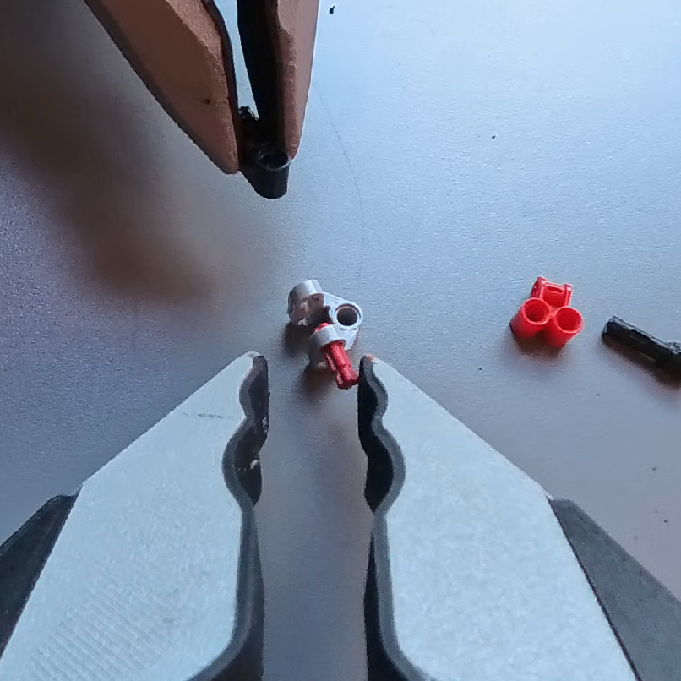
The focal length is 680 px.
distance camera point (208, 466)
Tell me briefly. 9.8 centimeters.
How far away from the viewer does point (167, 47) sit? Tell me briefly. 13.5 centimeters from the camera.
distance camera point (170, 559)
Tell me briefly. 8.1 centimeters or so.
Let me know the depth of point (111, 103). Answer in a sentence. The camera is 18.7 centimeters from point (111, 103).
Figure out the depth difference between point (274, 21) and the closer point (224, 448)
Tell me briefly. Roughly 3.7 centimeters.
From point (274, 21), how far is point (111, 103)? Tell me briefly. Estimated: 6.7 centimeters.
